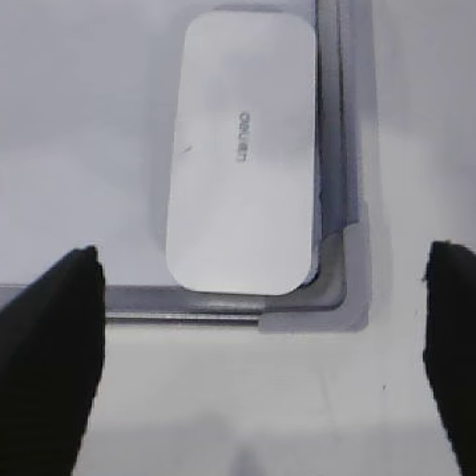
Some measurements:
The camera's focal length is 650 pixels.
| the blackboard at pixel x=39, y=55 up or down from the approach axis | down |
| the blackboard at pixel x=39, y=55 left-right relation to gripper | left |
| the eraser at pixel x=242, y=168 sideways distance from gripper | left by 0.005 meters |
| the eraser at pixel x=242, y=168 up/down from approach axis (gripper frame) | down by 0.048 meters |
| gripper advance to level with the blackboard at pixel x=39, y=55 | 0.227 meters |
